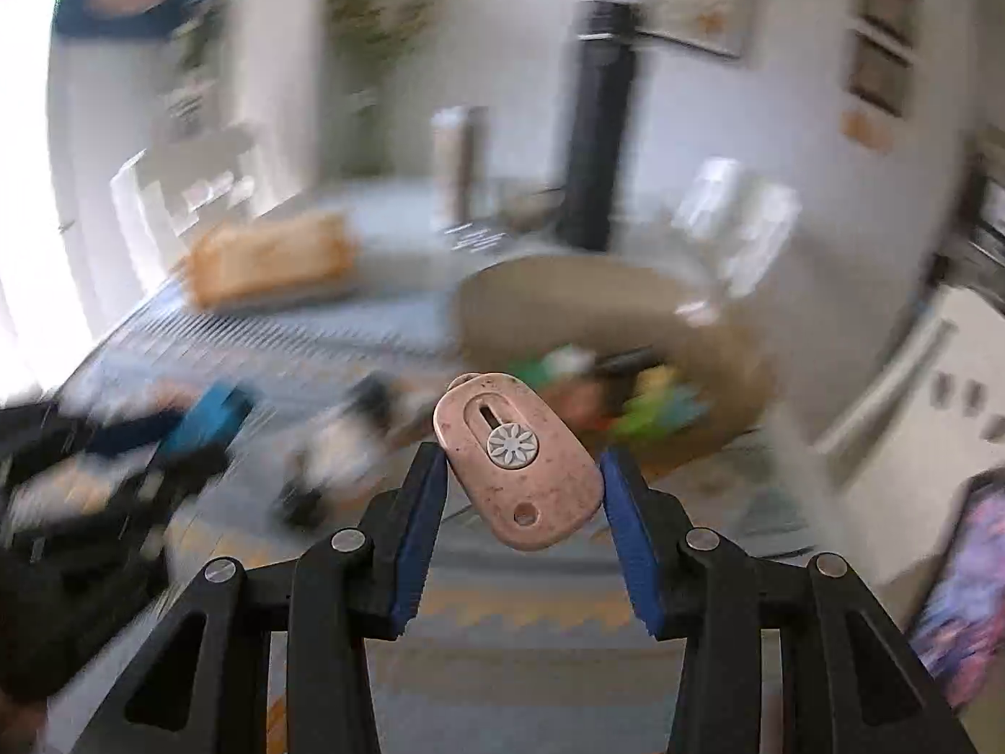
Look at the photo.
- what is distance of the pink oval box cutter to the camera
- around 11.9 centimetres
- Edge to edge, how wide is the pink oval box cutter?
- around 3.4 centimetres
